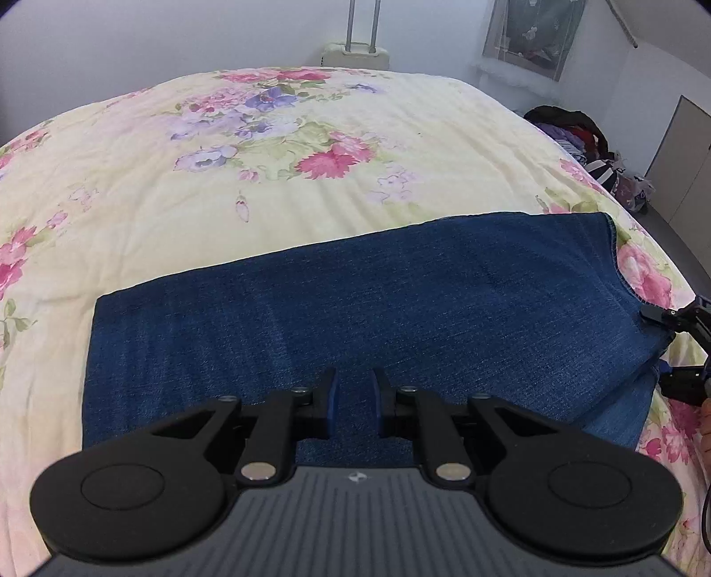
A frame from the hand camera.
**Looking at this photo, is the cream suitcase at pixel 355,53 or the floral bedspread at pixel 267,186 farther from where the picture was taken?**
the cream suitcase

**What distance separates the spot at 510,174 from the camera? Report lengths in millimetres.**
406 mm

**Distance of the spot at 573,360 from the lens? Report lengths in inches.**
7.9 in

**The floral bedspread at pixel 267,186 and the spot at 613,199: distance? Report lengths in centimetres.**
51.5 cm

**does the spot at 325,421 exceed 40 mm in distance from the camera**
yep

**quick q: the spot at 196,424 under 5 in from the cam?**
yep

